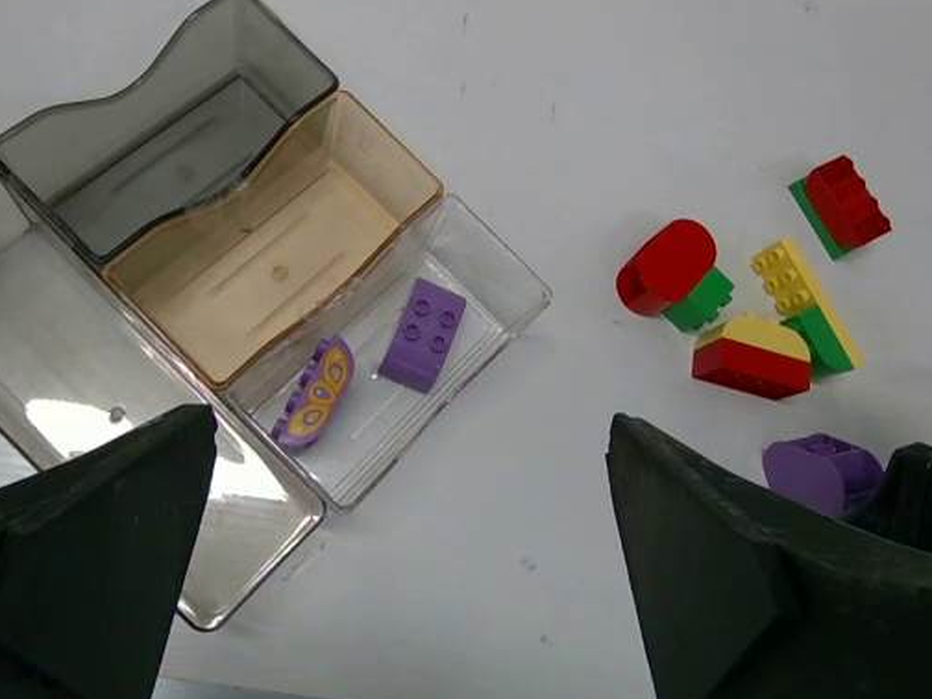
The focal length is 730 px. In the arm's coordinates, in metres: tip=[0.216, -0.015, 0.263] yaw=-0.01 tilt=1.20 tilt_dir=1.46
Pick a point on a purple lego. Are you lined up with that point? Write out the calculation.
Purple lego: pixel (429, 320)
Going straight down, the gripper lands at: (306, 514)
Offset right in the picture ≈ 0.061 m
Offset up in the picture ≈ 0.107 m
Picture right, in the arm's axes = (cos(yaw), sin(yaw)) = (cos(-0.01), sin(-0.01)) = (1.000, -0.010)
Picture up, in the arm's axes = (-sin(yaw), cos(yaw)) = (0.010, 1.000)
Move = offset right · picture right + offset up · picture up = 0.061 · (1.000, -0.010) + 0.107 · (0.010, 1.000) = (0.062, 0.106) m
Target = tip + move = (0.216, -0.015) + (0.062, 0.106) = (0.278, 0.091) m
Length of the move = √(0.062² + 0.106²) = 0.123 m
Lined up (within 0.02 m)? 0.123 ≥ 0.02, so no
